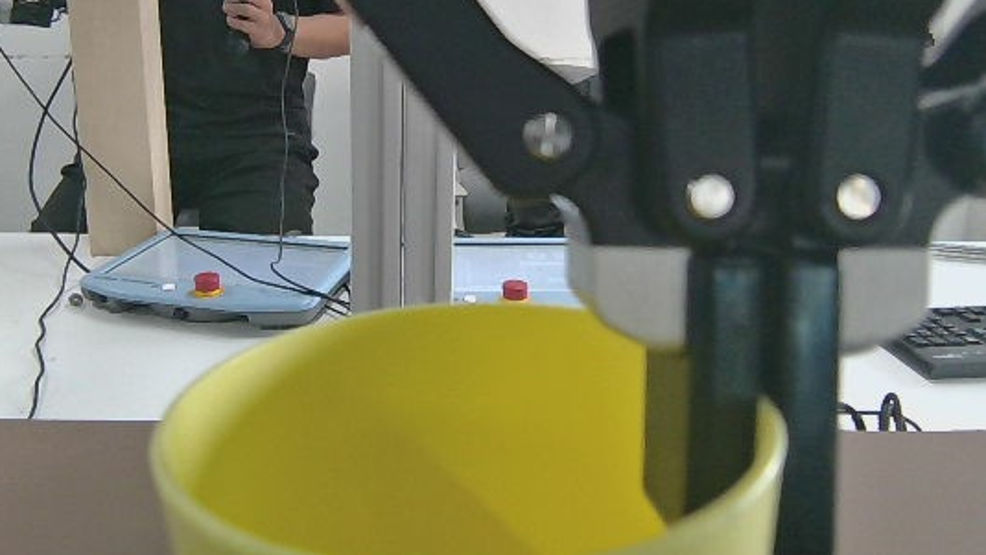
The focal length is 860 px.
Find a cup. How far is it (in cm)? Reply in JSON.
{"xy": [432, 458], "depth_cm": 14.9}
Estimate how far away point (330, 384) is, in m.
0.142
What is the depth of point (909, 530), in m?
0.471
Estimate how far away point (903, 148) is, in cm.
11.4
